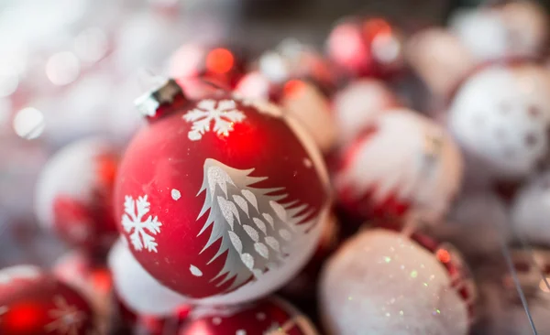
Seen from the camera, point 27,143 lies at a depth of 0.433 m.
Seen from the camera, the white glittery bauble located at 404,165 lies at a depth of 0.320 m.
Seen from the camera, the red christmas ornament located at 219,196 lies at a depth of 0.242 m.
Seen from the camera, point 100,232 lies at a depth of 0.357 m.
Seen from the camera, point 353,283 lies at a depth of 0.274 m.
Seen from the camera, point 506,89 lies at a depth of 0.339 m.
